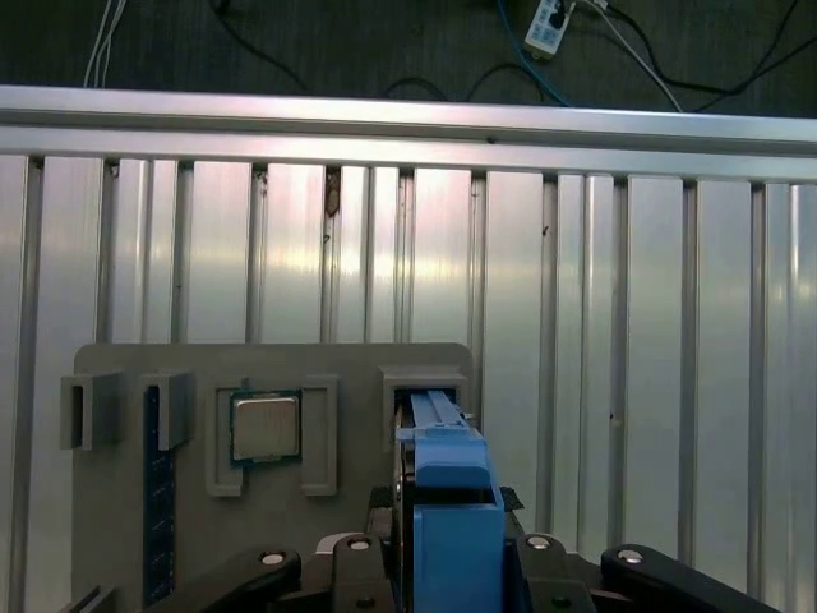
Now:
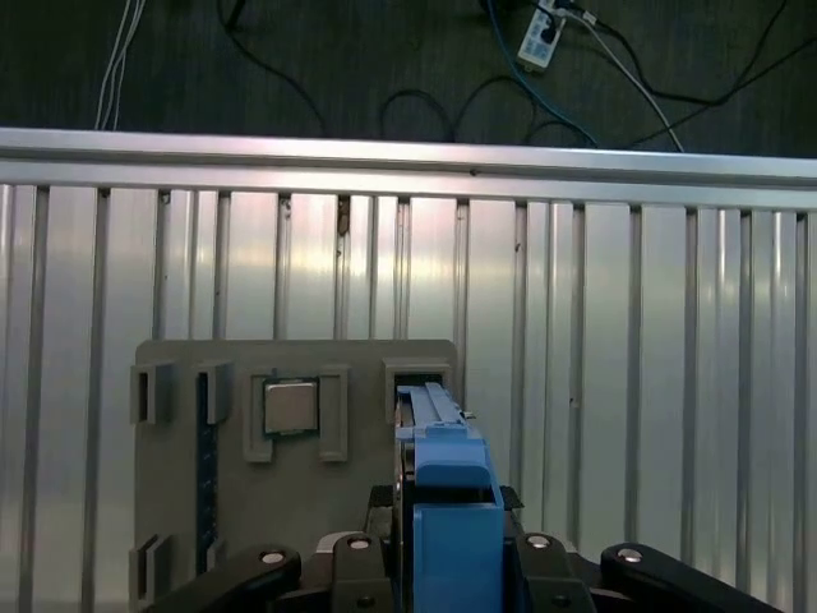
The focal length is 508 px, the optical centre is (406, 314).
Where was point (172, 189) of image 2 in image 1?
[122, 158]
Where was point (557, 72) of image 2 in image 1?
[565, 59]
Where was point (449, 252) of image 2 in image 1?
[463, 236]
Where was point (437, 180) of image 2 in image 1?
[447, 149]
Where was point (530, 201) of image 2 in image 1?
[561, 173]
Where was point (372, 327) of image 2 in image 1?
[367, 330]
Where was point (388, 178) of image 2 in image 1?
[388, 145]
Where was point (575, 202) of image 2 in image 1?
[615, 175]
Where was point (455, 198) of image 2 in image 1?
[469, 170]
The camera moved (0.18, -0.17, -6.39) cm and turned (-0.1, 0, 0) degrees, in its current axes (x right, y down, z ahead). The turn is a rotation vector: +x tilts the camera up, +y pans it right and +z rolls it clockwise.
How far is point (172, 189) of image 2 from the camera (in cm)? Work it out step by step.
Match in image 1: (122, 158)
Lens distortion: small
Corrected for the turn = (122, 158) rotated by (0.1, 0, 0) degrees = (122, 157)
Shift in x = 122 - 172 = -50 px
Pixels from centre = 122 - 406 = -284 px
Depth = (focal length * move right - pixels from centre * move ahead) / shift = (508 * 0.18 - (-284) * (-6.39)) / (-50) = (91.44 - 1814.76) / (-50) = -1723.32 / (-50) = 34.5 cm
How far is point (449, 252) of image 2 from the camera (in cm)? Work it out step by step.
Match in image 1: (463, 236)
Lens distortion: small
Corrected for the turn = (463, 236) rotated by (0.1, 0, 0) degrees = (463, 235)
Shift in y = 235 - 252 = -17 px
Pixels from centre = 235 - 314 = -79 px
Depth = (focal length * move down - pixels from centre * move ahead) / shift = (508 * (-0.17) - (-79) * (-6.39)) / (-17) = (-86.36 - 504.81) / (-17) = -591.17 / (-17) = 34.8 cm
